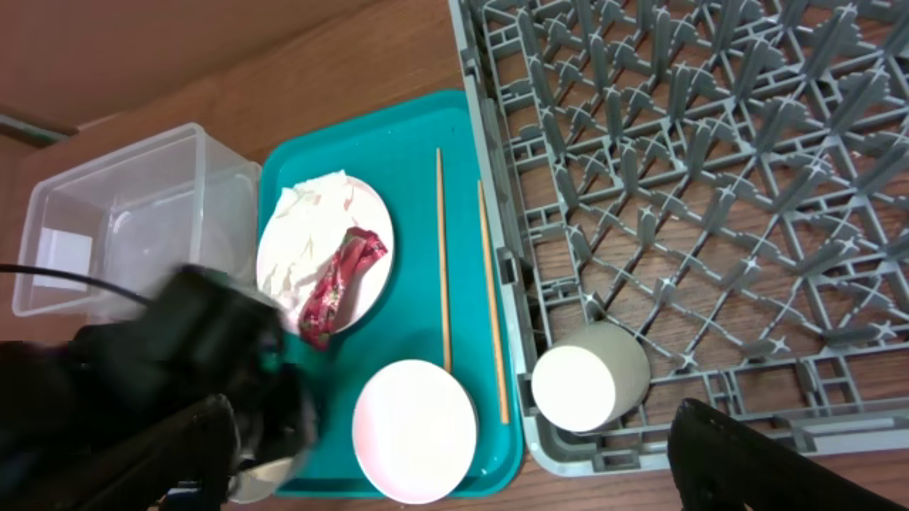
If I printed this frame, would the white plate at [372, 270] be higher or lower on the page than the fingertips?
Higher
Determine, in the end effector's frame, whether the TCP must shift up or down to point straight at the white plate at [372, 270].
Down
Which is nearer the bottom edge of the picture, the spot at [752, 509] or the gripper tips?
The spot at [752, 509]
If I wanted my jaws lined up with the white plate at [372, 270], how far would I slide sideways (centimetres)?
Left: 8.7 centimetres
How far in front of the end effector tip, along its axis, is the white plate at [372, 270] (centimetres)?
About 37.5 centimetres
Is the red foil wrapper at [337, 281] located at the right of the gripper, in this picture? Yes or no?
No
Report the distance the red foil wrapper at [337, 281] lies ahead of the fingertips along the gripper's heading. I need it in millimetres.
About 347 millimetres
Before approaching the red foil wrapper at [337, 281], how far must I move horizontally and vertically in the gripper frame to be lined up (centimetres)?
Left: 11.9 centimetres, then down: 15.2 centimetres
